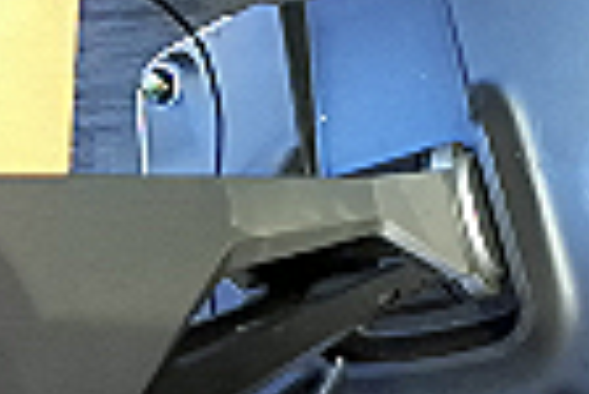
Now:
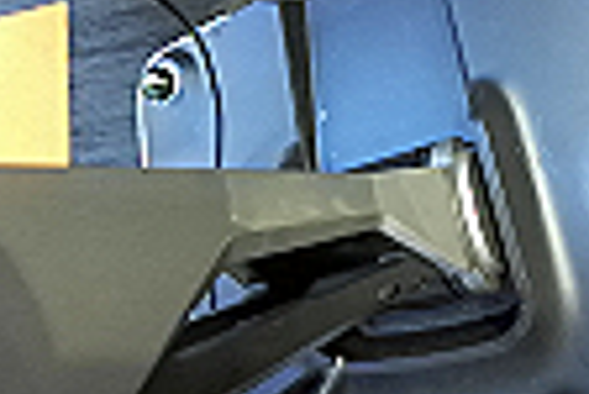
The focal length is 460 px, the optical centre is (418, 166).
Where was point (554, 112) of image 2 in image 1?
[554, 117]
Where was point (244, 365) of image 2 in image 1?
on the gripper
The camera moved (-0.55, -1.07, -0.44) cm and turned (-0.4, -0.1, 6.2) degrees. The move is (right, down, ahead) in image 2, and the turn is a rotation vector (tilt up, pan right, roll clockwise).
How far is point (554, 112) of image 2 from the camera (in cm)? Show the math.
Same point in image 1: (554, 117)
Lens distortion: small
With the camera's turn undone = (554, 117) rotated by (0.4, 0.1, -6.2) degrees = (549, 99)
Shift in y = 99 - 112 = -13 px
Pixels from centre = 99 - 166 = -67 px
Depth = (focal length × move down - pixels from centre × move ahead) / shift = (460 × (-1.07) - (-67) × (-0.44)) / (-13) = (-492.2 - 29.48) / (-13) = -521.68 / (-13) = 40.1 cm
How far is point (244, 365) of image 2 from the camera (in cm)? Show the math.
Same point in image 1: it moves with the camera, so can't triangulate
Estimated depth ≈ 15.9 cm
